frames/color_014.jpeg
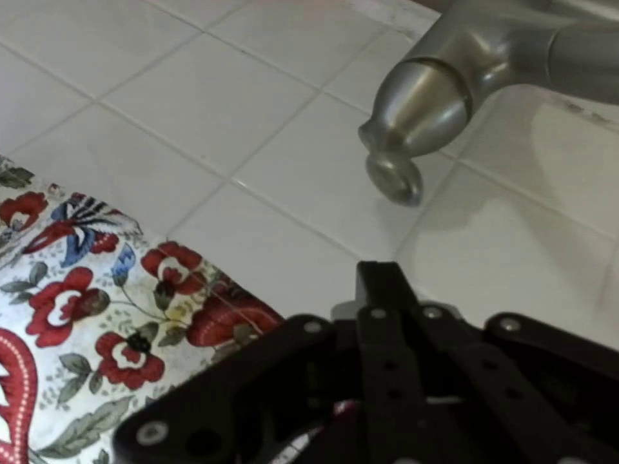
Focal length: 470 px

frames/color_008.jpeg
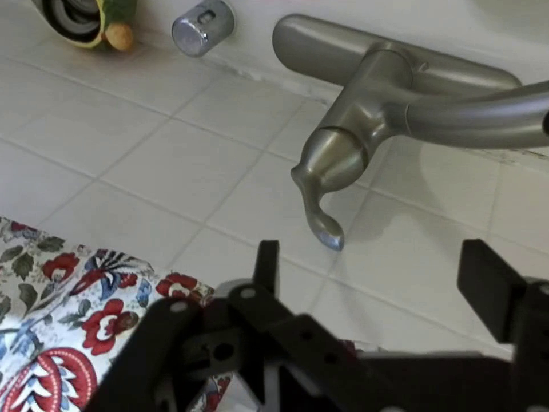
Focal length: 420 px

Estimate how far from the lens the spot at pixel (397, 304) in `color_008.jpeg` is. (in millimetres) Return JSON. {"estimate_mm": 310}
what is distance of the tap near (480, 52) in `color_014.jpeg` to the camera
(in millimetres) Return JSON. {"estimate_mm": 249}
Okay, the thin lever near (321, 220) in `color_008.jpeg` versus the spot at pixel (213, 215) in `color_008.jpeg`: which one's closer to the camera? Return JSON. {"estimate": "thin lever near (321, 220) in `color_008.jpeg`"}
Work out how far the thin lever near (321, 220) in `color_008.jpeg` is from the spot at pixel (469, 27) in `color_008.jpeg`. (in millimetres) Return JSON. {"estimate_mm": 238}
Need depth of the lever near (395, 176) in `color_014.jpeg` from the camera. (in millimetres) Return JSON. {"estimate_mm": 245}
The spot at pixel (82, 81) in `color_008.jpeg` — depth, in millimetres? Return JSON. {"estimate_mm": 481}
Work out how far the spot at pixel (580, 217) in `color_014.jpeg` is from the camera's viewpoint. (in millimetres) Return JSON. {"estimate_mm": 311}
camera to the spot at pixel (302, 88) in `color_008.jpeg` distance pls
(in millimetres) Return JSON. {"estimate_mm": 484}
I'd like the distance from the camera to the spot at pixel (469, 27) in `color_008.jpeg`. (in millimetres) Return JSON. {"estimate_mm": 375}
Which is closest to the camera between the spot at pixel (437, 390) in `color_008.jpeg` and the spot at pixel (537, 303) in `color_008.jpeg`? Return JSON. {"estimate": "spot at pixel (437, 390) in `color_008.jpeg`"}
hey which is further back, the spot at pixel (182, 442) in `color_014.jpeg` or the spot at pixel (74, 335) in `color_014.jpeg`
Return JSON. {"estimate": "spot at pixel (74, 335) in `color_014.jpeg`"}
